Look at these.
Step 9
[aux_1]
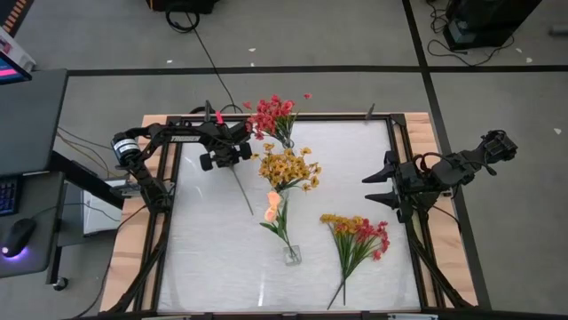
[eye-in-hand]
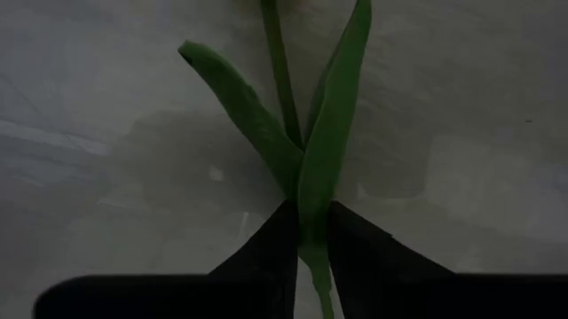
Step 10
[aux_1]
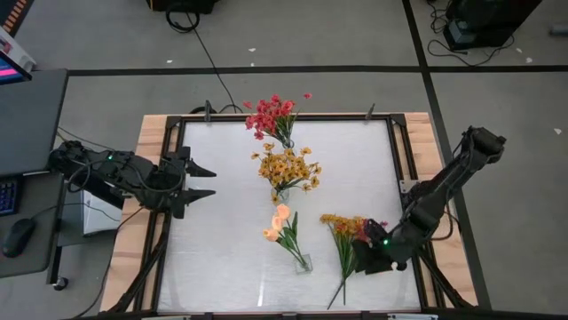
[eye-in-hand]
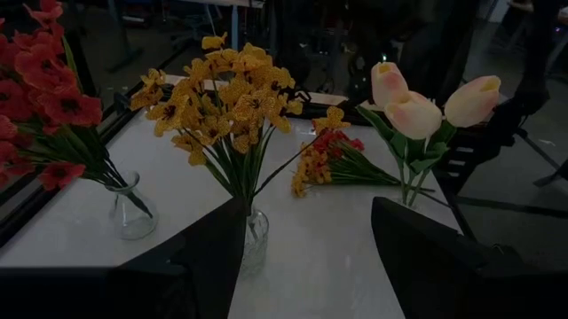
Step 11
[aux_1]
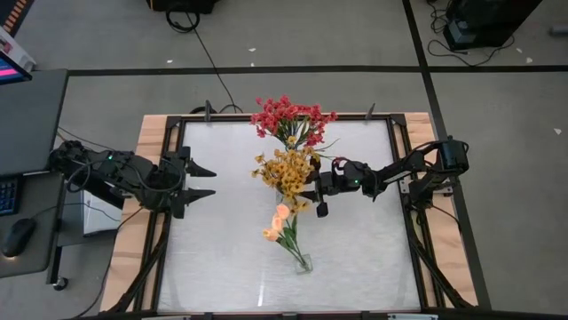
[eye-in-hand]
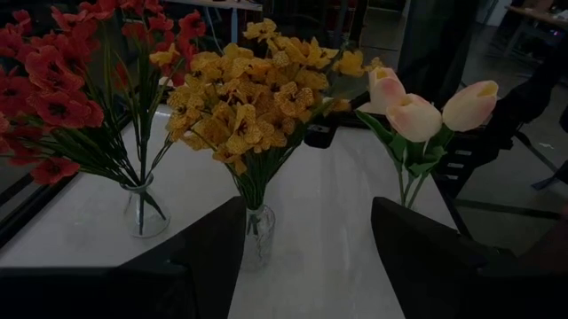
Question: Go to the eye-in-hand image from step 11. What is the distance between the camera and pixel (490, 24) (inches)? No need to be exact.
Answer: 175

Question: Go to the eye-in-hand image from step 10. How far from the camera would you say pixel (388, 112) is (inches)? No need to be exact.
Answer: 10

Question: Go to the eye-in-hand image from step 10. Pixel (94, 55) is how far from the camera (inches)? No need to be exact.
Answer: 123

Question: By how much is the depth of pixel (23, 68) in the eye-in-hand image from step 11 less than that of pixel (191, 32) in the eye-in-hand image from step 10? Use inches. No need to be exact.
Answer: 134

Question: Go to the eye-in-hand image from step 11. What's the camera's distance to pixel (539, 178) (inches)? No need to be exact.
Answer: 87

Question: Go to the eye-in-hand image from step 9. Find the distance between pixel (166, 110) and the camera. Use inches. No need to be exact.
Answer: 4

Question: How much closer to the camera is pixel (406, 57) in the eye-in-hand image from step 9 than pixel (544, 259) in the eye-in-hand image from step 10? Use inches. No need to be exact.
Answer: 58

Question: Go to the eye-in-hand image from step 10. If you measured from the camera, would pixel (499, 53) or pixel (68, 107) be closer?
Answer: pixel (68, 107)

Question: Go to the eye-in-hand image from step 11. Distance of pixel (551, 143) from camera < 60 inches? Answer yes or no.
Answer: no

